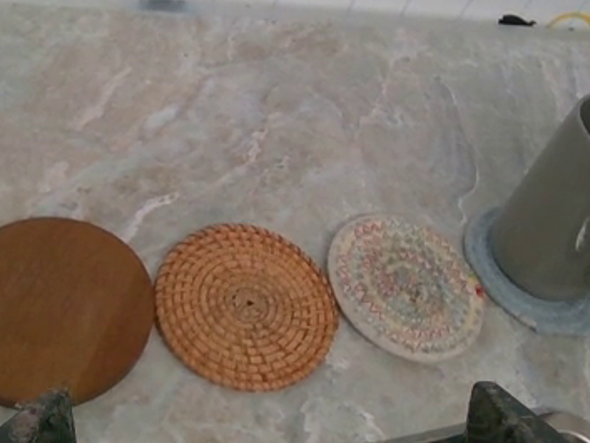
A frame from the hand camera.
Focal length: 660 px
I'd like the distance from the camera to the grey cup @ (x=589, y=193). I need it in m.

0.376 m

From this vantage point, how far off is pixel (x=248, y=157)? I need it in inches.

17.9 in

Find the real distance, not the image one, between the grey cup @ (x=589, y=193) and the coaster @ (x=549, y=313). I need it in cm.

10.0 cm

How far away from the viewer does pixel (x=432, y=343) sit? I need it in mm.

396 mm

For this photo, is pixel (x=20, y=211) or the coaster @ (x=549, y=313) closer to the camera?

pixel (x=20, y=211)

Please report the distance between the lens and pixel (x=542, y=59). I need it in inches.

25.9 in

